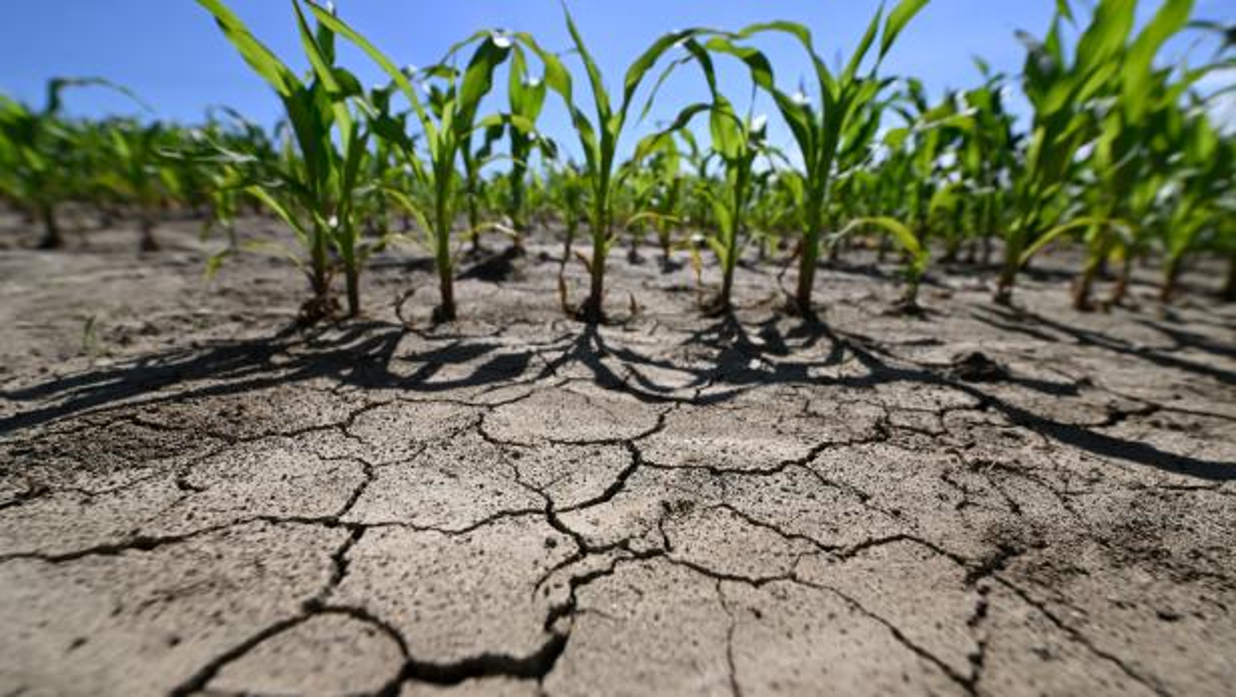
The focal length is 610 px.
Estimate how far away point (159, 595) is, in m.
0.279
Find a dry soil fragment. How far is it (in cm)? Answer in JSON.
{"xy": [458, 587], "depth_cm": 29.3}
